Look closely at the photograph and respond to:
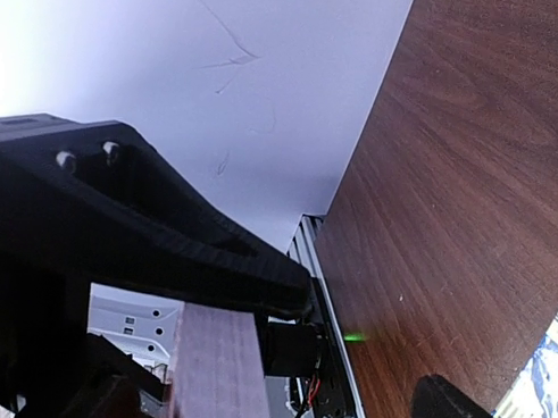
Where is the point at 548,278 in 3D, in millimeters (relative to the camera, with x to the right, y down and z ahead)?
(149, 40, 175)

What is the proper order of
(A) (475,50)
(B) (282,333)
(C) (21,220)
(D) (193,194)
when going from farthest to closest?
(B) (282,333)
(A) (475,50)
(D) (193,194)
(C) (21,220)

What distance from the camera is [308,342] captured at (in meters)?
0.40

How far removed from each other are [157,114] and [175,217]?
0.40 meters

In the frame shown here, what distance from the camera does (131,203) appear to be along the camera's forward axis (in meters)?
0.11

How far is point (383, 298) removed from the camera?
0.34 meters

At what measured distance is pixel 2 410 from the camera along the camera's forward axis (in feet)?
0.33

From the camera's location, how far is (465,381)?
21.6 cm

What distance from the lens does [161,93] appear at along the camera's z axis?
1.492 feet

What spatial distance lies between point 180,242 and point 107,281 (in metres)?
0.02

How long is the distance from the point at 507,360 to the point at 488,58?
0.21 m

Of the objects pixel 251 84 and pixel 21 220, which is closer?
pixel 21 220

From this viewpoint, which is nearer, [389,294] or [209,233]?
[209,233]

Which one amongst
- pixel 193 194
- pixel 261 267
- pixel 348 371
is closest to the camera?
pixel 261 267

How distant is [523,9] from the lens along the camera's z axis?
0.21m

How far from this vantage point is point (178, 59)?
433 mm

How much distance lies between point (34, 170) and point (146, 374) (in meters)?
0.10

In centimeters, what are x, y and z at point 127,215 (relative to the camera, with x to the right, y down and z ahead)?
(-3.0, 0.1, 7.3)

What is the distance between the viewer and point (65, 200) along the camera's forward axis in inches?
2.58

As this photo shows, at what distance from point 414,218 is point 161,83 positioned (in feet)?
1.10

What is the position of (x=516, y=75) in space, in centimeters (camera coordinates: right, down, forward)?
(16.3, -8.9, 21.8)

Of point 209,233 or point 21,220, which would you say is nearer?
point 21,220

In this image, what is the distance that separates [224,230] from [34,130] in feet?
0.18
